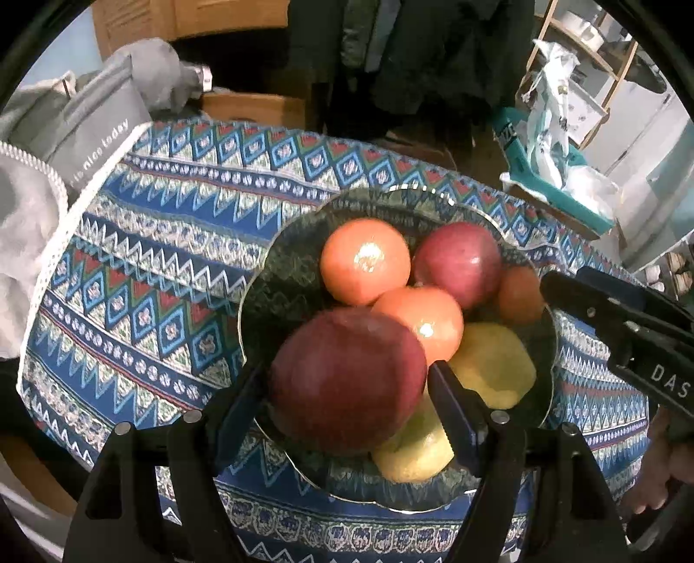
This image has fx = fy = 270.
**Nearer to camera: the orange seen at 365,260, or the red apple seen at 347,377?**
the red apple

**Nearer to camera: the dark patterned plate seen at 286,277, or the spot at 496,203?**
the dark patterned plate seen at 286,277

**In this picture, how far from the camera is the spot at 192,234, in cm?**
approximately 21.7 cm

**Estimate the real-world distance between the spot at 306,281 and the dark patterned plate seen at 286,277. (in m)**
approximately 0.020 m

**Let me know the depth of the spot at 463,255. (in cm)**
approximately 17.0 cm

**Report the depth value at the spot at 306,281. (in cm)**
approximately 21.0 cm

